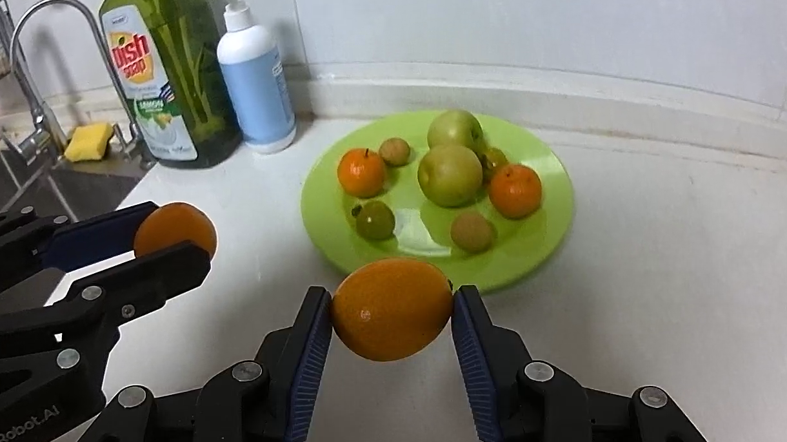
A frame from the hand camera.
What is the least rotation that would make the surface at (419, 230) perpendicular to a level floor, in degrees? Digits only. 89
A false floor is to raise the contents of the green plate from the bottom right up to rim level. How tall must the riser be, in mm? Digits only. 16
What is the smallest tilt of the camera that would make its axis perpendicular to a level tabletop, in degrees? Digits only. 45
